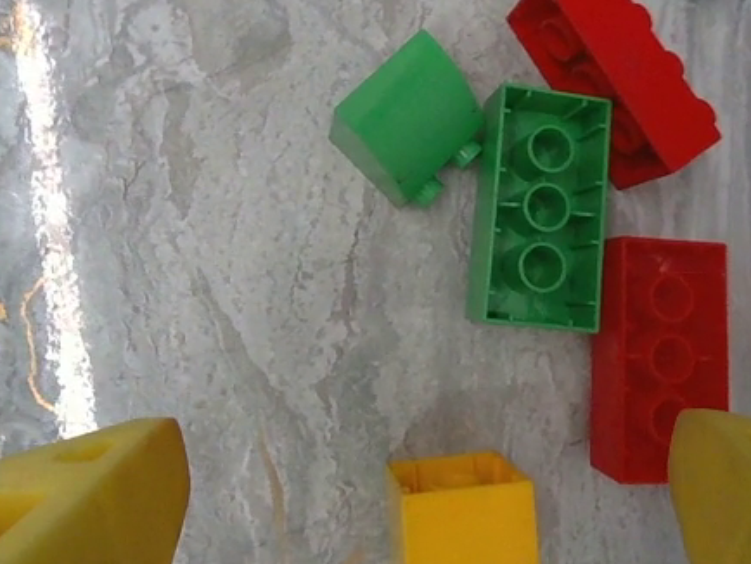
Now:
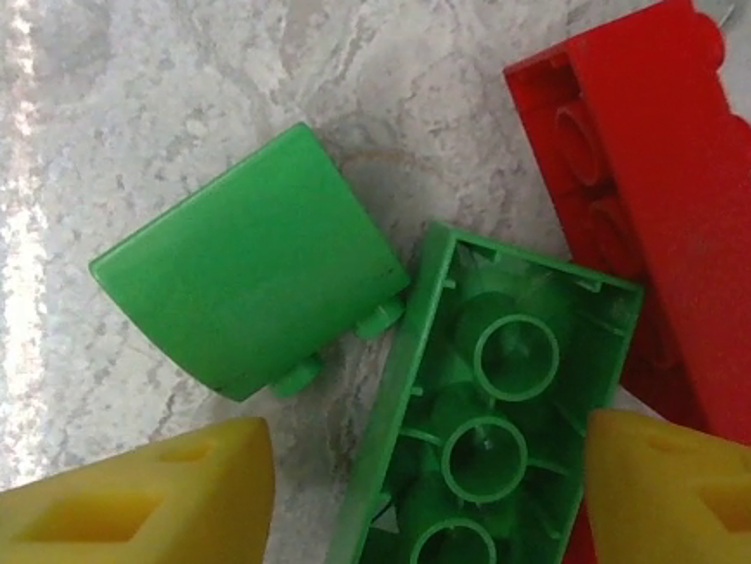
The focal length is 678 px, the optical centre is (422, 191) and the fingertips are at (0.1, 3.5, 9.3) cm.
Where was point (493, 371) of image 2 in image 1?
[540, 159]
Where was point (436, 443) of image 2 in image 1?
[517, 205]
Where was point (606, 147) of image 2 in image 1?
[571, 22]
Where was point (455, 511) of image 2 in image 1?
[537, 238]
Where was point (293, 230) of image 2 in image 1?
[426, 85]
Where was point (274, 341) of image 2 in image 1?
[423, 152]
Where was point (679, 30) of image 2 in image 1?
out of view
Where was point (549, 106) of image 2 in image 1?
[536, 26]
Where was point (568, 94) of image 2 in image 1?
[546, 10]
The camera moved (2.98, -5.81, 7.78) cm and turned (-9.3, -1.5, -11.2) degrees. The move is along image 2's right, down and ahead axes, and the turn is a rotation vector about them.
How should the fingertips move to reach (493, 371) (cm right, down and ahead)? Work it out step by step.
Same point in image 1: (540, 159)
Lens distortion: small
Corrected for the turn = (540, 159) rotated by (9.3, 1.5, 11.2) degrees = (576, 73)
Disparity in y = 73 - 371 = -298 px
Pixels from centre = 73 - 191 = -118 px
Depth = (focal length · move down - pixels from centre · move ahead) / disparity = (678 · (-5.81) - (-118) · 7.78) / (-298) = (-3939.18 - (-918.04)) / (-298) = -3021.14 / (-298) = 10.1 cm
Right of the camera = (x - centre x) · depth / focal length = (493 - 422) · 10.1 / 678 = 1.1 cm
Down from the camera = (y - centre y) · depth / focal length = (371 - 191) · 10.1 / 678 = 2.7 cm
From the fingertips = (right, down, depth) - fingertips = (1.1, 2.7, 10.1) - (0.1, 3.5, 9.3) = (1.0, -0.8, 0.8) cm
Between the fingers? maybe
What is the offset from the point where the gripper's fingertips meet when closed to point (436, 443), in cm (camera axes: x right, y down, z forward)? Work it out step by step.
Same point in image 1: (517, 205)
Lens distortion: small
Corrected for the turn = (517, 205) rotated by (9.3, 1.5, 11.2) degrees = (542, 115)
Disparity in y = 115 - 443 = -328 px
Pixels from centre = 115 - 191 = -76 px
Depth = (focal length · move down - pixels from centre · move ahead) / disparity = (678 · (-5.81) - (-76) · 7.78) / (-328) = (-3939.18 - (-591.28)) / (-328) = -3347.9 / (-328) = 10.2 cm
Right of the camera = (x - centre x) · depth / focal length = (436 - 422) · 10.2 / 678 = 0.2 cm
Down from the camera = (y - centre y) · depth / focal length = (443 - 191) · 10.2 / 678 = 3.8 cm
From the fingertips = (right, down, depth) - fingertips = (0.2, 3.8, 10.2) - (0.1, 3.5, 9.3) = (0.1, 0.3, 0.9) cm
Between the fingers? maybe
